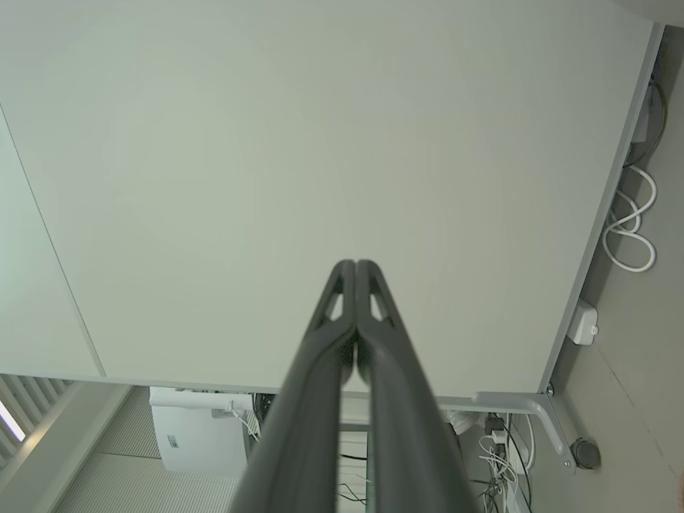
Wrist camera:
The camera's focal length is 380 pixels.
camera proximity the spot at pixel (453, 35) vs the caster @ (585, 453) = spot at pixel (453, 35)
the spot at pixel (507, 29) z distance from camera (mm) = 580
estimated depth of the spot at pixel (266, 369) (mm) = 998
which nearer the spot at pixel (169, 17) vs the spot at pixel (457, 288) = spot at pixel (169, 17)
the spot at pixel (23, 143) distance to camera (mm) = 742
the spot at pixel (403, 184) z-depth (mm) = 723
